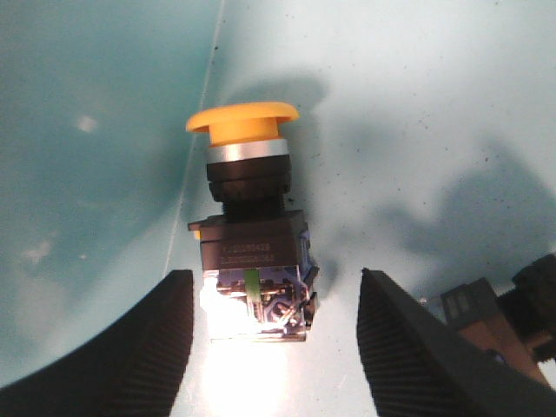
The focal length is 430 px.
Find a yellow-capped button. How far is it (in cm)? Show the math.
Location: (248, 122)
Edge pixels: (187, 130), (298, 116)
Apparent size = √((298 - 187)² + (130 - 116)²) = 112 px
Physical size ≈ 3.8 cm
Depth = focal length × physical size / apparent size = 430 × 3.8 / 112 = 14.6 cm
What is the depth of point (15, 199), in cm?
10.5
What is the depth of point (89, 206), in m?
0.13
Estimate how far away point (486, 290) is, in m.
0.13
